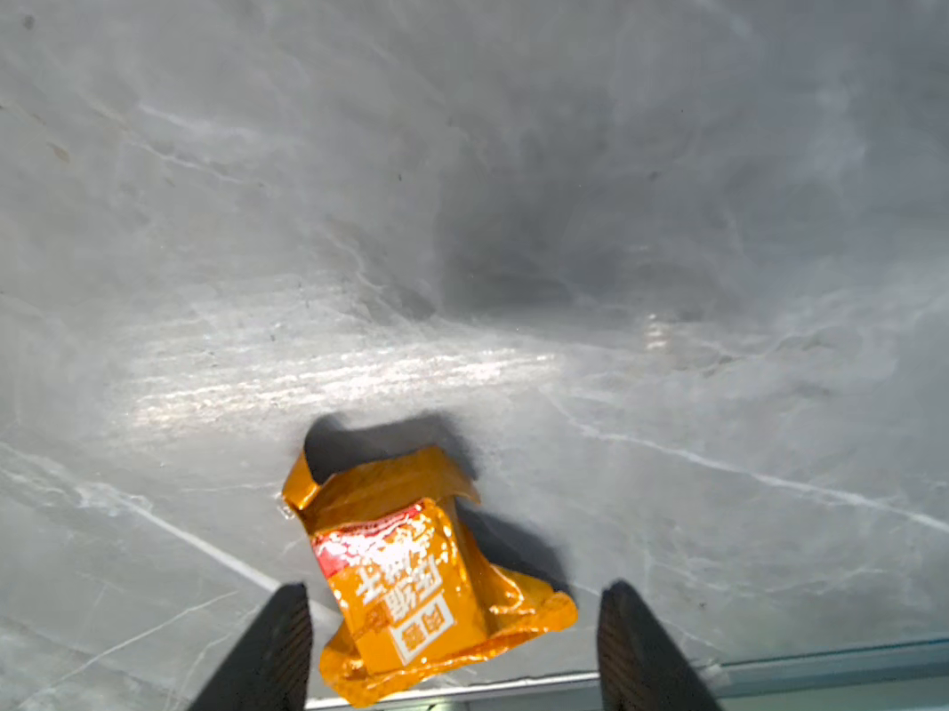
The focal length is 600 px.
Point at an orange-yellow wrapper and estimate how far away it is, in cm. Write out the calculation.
Pixel: (434, 611)
Opposite edges: (379, 461), (459, 666)
Size in the image = sqrt((459 - 379)^2 + (666 - 461)^2) = 220 px
Real size: about 5.1 cm
Depth = focal length * real size / size in the image = 600 * 5.1 / 220 = 13.9 cm
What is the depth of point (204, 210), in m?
0.135
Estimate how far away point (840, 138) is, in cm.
12.9
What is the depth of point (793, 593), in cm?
16.6
